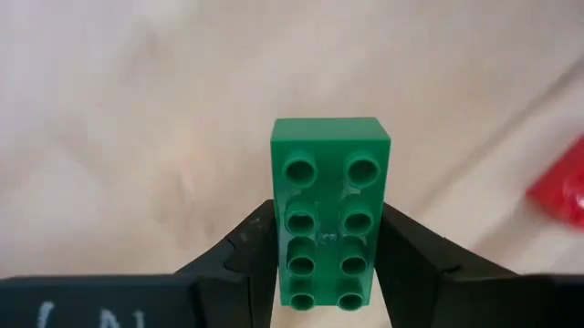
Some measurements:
Suppose the planner mirrors the frame horizontally. Which side, left or right, holds the small red block at (557, 191)?
A) right B) left
B

If the green block at (329, 150) started tipping sideways toward the small red block at (557, 191), which side of the green block at (329, 150), left or right as the camera sees it, would need a brace?
A) right B) left
A

If the two were slid sideways, each keeping its distance from the camera, until they overlapped in the picture, which of the green block at (329, 150) or the small red block at (557, 191) would be partly hidden?
A) the green block B) the small red block
B

